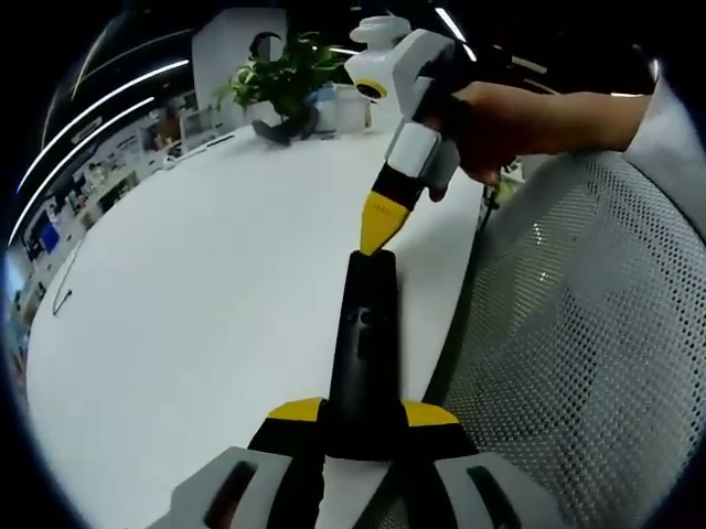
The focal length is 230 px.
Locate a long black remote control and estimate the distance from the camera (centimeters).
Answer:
[367, 342], 12.5 centimeters

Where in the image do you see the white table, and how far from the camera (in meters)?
[199,276], 0.189 meters

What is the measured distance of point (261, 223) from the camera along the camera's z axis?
0.794ft

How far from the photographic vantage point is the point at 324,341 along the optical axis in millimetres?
149

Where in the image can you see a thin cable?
[66,270]

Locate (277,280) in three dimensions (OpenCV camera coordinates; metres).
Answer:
(-0.074, -0.003, 0.184)

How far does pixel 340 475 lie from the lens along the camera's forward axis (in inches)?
3.68

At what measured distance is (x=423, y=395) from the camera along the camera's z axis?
0.12 meters

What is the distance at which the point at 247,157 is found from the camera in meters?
0.44

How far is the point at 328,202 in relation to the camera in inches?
10.46

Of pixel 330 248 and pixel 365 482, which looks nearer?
pixel 365 482

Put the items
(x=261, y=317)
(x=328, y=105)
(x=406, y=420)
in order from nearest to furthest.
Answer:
(x=406, y=420) → (x=261, y=317) → (x=328, y=105)

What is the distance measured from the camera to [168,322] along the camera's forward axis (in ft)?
0.50

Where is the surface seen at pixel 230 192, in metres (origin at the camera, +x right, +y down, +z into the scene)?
(-0.220, -0.149, 0.310)

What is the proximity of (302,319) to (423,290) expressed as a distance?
0.09 metres

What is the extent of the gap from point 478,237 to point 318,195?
7.87 inches

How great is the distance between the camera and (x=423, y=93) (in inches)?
3.69

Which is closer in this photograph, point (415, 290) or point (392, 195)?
point (392, 195)

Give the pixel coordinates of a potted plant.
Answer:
(287,77)

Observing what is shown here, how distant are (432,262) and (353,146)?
0.37 metres

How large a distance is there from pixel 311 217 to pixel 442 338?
0.18 m
